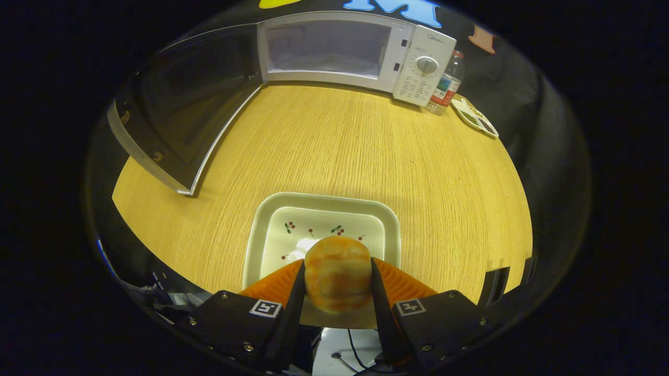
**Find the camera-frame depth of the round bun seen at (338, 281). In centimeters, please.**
10.9 cm

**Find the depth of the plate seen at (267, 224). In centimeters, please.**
18.2 cm

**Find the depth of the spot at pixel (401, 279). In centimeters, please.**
10.3 cm

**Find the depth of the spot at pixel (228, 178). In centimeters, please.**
21.0 cm

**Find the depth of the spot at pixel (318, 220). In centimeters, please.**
18.9 cm

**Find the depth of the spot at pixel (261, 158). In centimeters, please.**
22.6 cm

